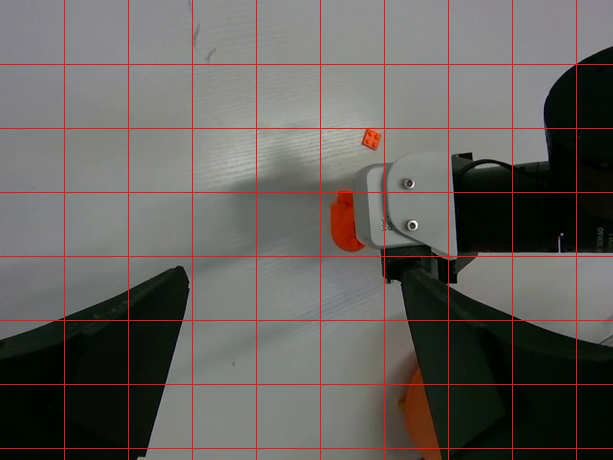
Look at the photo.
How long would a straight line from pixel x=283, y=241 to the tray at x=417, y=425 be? 23.0 centimetres.
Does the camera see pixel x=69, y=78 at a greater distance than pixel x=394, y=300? Nope.
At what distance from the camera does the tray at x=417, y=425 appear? 37.4 centimetres.
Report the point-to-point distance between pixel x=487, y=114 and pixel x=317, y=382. 34.3 centimetres.
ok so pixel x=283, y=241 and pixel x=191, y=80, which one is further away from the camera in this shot Pixel x=283, y=241.
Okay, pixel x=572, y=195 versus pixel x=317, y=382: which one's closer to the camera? Pixel x=572, y=195.
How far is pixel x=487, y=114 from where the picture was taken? 41.8 centimetres.
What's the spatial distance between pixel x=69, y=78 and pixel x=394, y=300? 34.1 centimetres.
